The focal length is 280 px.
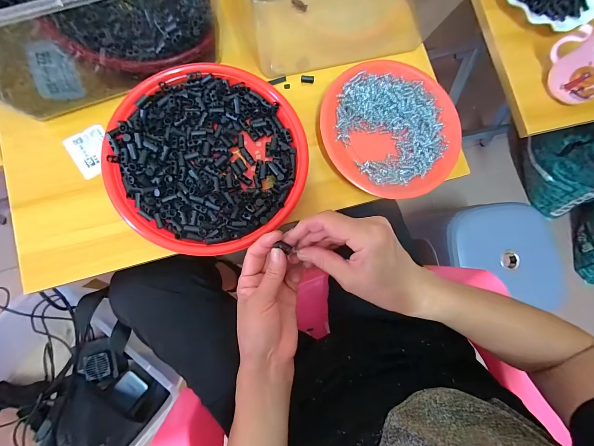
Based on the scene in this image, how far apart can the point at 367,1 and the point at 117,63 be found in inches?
14.03

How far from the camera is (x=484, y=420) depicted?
25.2 centimetres

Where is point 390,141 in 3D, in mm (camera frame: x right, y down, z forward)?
(135, -117, 396)

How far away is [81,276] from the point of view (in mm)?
364

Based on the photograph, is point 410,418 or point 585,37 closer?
point 410,418

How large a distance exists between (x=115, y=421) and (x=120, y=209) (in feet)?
1.391

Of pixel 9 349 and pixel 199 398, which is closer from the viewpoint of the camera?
pixel 199 398

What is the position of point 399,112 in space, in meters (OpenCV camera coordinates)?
(0.145, -0.157, 0.391)

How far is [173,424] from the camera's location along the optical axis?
0.353 meters

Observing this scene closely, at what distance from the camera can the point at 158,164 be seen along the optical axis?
33.5cm

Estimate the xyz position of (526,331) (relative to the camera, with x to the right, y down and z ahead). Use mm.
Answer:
(233, 110, 280)

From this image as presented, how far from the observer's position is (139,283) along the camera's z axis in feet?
1.260

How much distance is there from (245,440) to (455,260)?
53.7 cm

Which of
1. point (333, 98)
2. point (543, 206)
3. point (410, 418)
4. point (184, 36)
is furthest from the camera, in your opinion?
point (543, 206)

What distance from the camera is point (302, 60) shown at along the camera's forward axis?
40.0 cm

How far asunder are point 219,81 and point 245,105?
0.045 m

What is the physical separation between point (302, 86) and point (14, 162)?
38.1cm

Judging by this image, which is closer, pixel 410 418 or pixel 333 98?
pixel 410 418

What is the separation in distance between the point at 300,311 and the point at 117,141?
41.8 centimetres

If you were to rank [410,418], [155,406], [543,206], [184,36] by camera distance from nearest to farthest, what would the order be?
[410,418] → [184,36] → [155,406] → [543,206]

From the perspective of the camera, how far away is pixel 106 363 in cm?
50.8

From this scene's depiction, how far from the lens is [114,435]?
0.486m

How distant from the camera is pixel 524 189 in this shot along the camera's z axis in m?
0.997
